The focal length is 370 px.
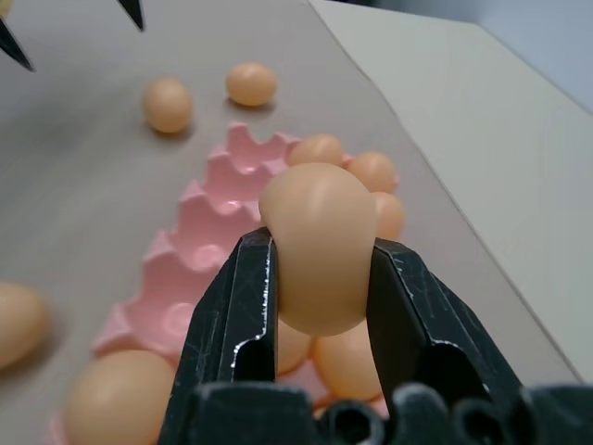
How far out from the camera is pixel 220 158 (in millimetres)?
252

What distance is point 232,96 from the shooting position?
0.340m

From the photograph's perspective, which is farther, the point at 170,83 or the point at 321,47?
the point at 321,47

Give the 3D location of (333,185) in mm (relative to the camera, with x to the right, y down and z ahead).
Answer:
(10, -9, 91)

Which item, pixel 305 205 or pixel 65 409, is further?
pixel 65 409

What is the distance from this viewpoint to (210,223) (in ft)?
0.729

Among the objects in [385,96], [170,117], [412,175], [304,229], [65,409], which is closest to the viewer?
[304,229]

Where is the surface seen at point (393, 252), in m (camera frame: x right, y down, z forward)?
(0.022, 0.007, 0.080)

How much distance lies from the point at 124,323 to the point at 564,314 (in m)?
0.291

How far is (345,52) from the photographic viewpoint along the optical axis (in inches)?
19.74

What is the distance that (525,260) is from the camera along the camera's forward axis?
294mm

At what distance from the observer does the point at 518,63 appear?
2.174 feet

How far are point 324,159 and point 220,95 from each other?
156 mm

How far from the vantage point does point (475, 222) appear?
12.29 inches

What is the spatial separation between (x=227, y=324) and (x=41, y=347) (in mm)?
164

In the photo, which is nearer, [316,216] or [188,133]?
[316,216]

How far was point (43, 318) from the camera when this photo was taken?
0.536ft

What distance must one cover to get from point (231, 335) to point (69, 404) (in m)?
0.122

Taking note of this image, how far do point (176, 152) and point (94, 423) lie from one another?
0.206m

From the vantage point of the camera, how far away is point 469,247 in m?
0.290

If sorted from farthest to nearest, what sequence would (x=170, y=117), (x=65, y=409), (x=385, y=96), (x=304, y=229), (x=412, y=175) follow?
(x=385, y=96)
(x=412, y=175)
(x=170, y=117)
(x=65, y=409)
(x=304, y=229)

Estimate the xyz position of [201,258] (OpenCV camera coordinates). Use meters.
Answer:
(-0.053, 0.021, 0.211)

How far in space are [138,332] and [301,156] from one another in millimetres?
160
